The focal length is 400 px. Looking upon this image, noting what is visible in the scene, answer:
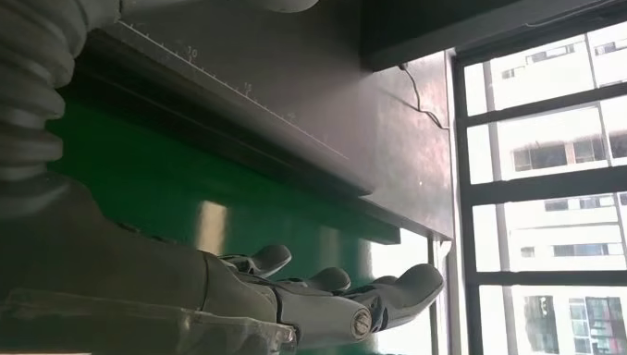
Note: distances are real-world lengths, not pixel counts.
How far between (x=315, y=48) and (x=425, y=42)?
118 mm

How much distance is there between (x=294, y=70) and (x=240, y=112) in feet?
0.240

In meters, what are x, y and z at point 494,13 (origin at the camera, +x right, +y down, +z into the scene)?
(0.163, -0.148, 0.348)

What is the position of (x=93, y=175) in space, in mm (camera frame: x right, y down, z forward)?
(-156, -2, 291)

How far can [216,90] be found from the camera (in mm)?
273

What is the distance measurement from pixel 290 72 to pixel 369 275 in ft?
1.147

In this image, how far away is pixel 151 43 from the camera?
23.6cm

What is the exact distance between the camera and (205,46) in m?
0.267

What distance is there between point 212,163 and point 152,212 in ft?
0.234

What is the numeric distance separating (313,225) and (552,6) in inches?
12.97

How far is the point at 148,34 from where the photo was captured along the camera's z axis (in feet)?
0.770

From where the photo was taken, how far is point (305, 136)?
34.5 centimetres

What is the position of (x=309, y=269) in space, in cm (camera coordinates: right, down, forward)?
(-0.4, 10.9, 47.5)

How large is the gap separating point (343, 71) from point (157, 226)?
0.739ft

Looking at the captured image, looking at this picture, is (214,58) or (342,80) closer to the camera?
(214,58)

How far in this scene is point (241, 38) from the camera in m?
0.293

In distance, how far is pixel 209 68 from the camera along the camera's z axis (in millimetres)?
269

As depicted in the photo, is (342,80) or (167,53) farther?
(342,80)

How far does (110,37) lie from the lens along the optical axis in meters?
0.219

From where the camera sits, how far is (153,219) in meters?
0.325
